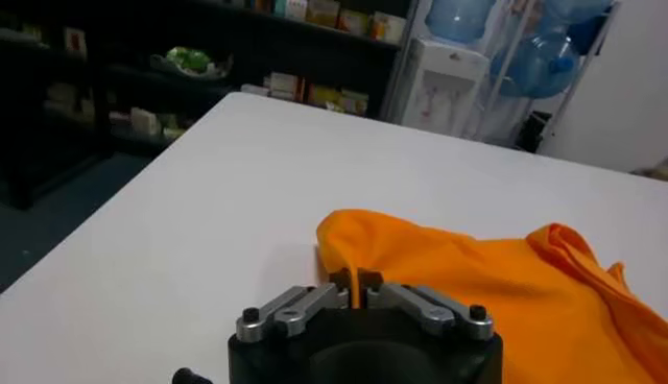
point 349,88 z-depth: 1.89 meters
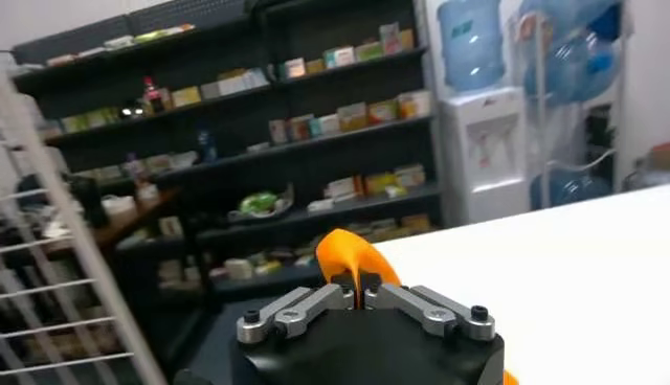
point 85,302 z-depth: 2.03 meters
